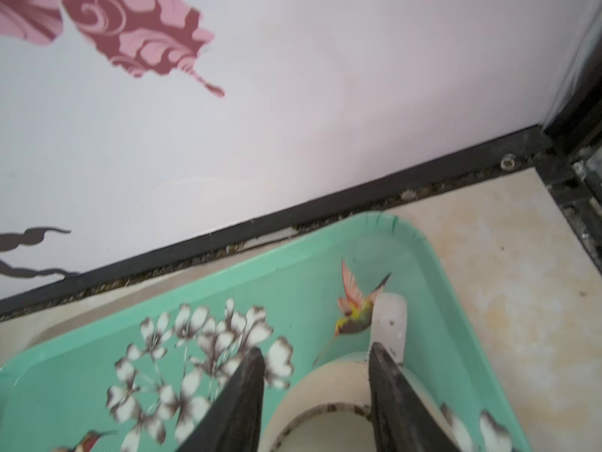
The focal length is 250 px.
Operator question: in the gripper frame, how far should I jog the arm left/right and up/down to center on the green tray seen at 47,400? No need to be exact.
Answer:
Move 26 cm left and 17 cm down.
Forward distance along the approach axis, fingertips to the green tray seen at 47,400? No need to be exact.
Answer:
Approx. 8 cm.
